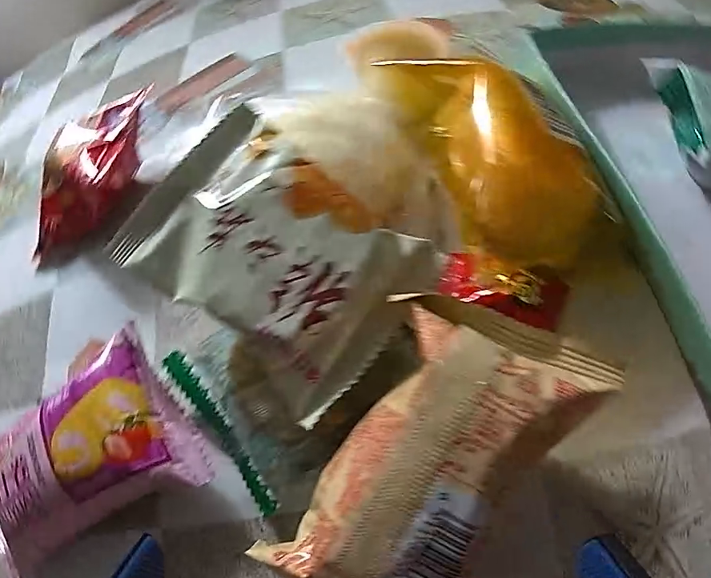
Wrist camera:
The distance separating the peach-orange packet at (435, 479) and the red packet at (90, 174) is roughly 0.19 m.
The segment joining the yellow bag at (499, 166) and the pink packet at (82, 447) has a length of 0.16 m.
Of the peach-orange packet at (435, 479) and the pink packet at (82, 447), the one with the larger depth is the pink packet.
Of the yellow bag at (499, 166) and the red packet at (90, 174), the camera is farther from the red packet.
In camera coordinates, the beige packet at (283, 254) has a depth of 0.14 m.
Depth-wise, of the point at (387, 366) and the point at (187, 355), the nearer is the point at (387, 366).
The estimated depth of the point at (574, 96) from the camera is 0.20 m.
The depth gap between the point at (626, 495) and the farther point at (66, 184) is 0.09 m.
